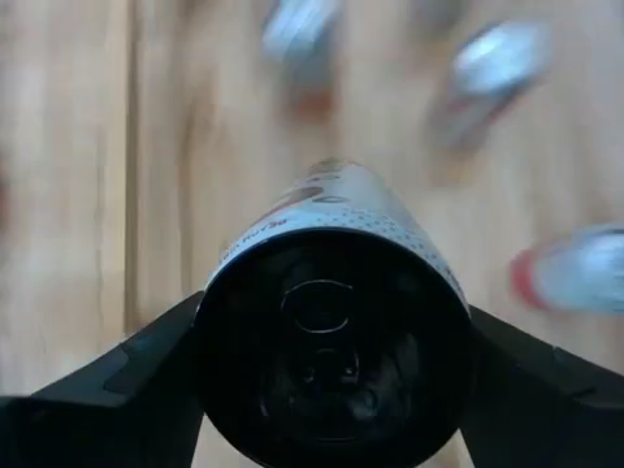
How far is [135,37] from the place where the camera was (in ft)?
1.637

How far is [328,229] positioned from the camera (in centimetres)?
8.1

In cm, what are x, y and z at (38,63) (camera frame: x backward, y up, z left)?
(-50.2, 21.4, 34.2)

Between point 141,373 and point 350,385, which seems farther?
point 350,385

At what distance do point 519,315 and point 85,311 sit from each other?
1.457 ft

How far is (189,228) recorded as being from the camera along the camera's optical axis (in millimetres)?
450

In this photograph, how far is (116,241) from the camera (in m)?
0.454

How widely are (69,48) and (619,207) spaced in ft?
2.087

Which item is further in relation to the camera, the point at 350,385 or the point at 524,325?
the point at 524,325

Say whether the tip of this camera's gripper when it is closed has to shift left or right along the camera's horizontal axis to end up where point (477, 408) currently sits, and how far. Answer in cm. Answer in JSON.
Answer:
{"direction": "right", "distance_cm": 2.9}

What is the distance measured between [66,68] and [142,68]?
0.326 ft

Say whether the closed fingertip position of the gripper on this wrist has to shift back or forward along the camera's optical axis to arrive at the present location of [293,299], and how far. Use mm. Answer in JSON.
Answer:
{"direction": "back", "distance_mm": 26}

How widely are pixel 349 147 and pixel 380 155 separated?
0.034 m

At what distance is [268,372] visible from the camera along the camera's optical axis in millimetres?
86

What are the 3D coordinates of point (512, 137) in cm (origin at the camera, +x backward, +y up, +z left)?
(-44.3, 9.9, -20.4)

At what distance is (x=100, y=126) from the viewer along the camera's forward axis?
0.481m

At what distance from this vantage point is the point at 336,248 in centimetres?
8.2

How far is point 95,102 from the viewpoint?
0.487 metres

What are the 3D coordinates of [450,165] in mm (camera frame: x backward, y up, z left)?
(-442, 70, -141)

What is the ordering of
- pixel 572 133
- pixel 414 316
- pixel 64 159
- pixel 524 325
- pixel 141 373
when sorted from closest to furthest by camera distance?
pixel 141 373 → pixel 414 316 → pixel 524 325 → pixel 572 133 → pixel 64 159

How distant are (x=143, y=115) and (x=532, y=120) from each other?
1.390ft

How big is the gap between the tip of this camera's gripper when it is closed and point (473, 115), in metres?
0.301

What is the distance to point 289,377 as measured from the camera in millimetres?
86

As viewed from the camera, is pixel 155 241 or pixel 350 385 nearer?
pixel 350 385

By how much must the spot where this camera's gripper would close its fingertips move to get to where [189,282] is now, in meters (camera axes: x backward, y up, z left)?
(-0.329, -0.032, 0.134)

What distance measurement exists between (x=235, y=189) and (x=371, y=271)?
1.275 ft

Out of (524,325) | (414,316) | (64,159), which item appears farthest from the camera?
(64,159)
